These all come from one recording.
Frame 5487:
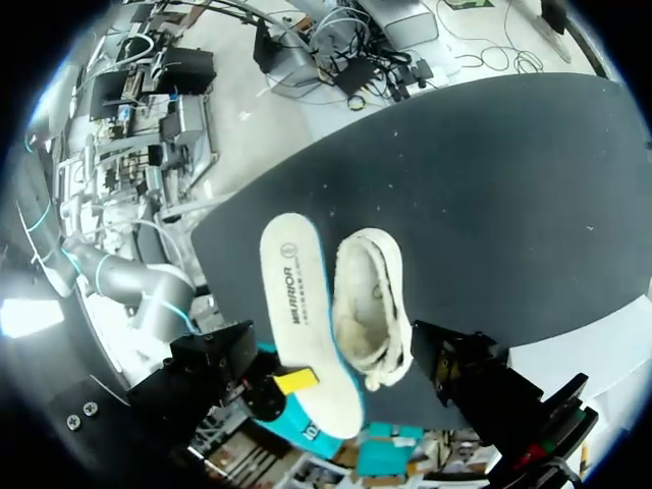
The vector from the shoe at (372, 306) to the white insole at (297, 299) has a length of 17.8 cm.
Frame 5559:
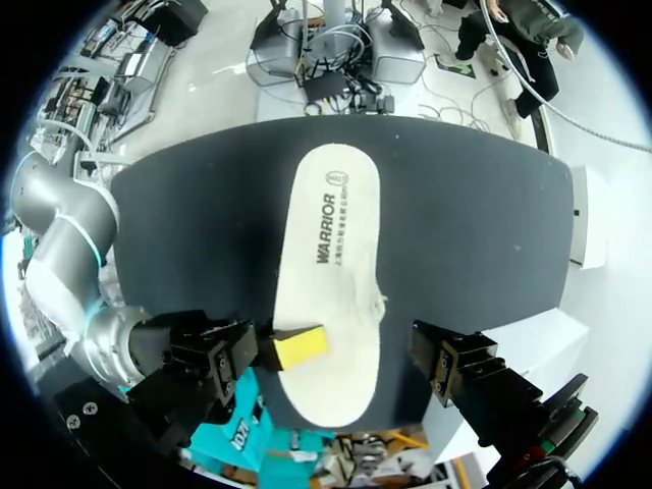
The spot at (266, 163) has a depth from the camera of 29.4 cm.
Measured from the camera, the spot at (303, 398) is 15.4 cm away.
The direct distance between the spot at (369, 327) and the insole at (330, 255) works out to 6.2 cm.
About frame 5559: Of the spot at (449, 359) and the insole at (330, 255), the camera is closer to the spot at (449, 359).
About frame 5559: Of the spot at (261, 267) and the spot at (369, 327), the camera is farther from the spot at (261, 267).
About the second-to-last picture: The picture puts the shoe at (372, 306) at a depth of 32.3 cm.
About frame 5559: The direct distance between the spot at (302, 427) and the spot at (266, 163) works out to 59.4 cm.
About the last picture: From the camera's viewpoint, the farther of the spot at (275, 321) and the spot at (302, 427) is the spot at (302, 427).
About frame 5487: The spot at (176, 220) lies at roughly 109.9 cm from the camera.
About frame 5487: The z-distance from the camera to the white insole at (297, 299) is 17.7 cm.
